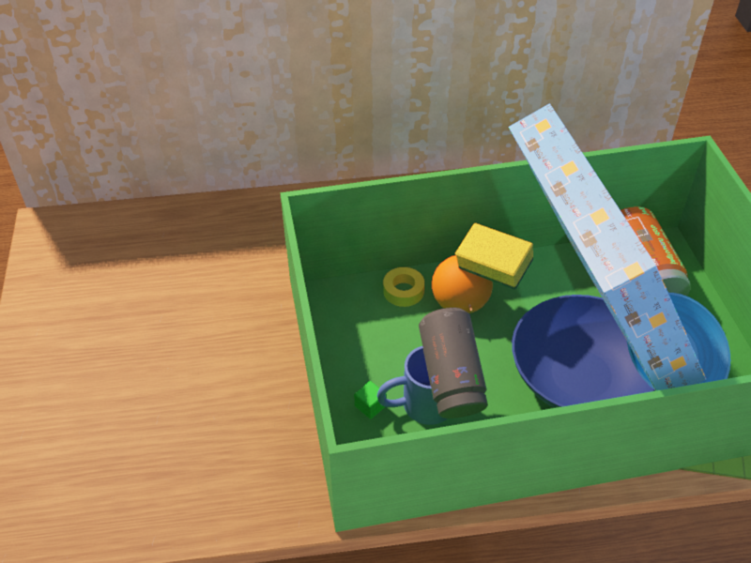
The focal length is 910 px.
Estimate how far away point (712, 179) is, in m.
1.25
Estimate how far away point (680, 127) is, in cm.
290.4
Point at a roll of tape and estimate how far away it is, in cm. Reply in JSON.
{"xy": [404, 278], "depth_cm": 129.2}
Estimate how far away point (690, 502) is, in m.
1.08
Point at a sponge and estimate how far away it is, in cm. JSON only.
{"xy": [495, 256], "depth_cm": 116.5}
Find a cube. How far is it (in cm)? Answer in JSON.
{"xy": [368, 400], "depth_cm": 112.8}
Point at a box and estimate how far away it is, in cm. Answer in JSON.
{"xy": [609, 251], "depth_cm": 90.4}
